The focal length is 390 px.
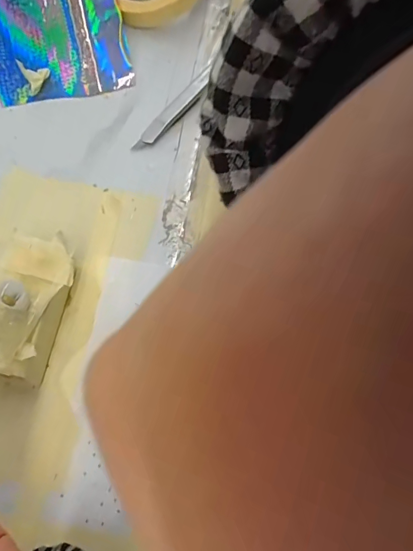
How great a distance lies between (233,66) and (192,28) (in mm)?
295

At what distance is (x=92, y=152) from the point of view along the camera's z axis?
0.280 metres

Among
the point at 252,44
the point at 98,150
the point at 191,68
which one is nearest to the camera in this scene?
the point at 252,44

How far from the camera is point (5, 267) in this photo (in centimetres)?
20.7

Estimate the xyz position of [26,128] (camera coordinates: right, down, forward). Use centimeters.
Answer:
(-13.5, -10.7, 28.1)

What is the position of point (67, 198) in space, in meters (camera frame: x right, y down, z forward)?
(-0.098, -0.052, 0.263)

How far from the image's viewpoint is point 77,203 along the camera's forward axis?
0.263 metres

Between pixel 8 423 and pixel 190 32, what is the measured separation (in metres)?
0.327

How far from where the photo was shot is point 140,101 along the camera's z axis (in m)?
0.307

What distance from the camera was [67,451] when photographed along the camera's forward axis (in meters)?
0.205

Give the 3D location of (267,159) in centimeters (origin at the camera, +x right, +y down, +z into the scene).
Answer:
(1.4, -2.8, 10.4)

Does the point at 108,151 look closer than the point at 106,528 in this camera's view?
No

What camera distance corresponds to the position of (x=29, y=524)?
18.4cm

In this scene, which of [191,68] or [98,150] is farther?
[191,68]

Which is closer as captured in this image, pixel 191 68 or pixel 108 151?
pixel 108 151

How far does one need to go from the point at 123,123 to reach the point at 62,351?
0.176 metres

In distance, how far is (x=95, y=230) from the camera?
0.257m

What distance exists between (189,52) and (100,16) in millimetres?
73

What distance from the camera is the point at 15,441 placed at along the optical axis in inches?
7.96

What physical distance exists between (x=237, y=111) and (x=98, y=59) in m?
0.259

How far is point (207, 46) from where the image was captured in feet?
1.085

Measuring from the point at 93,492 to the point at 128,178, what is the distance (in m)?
0.203

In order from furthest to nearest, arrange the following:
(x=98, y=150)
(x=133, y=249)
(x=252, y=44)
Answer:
(x=98, y=150)
(x=133, y=249)
(x=252, y=44)
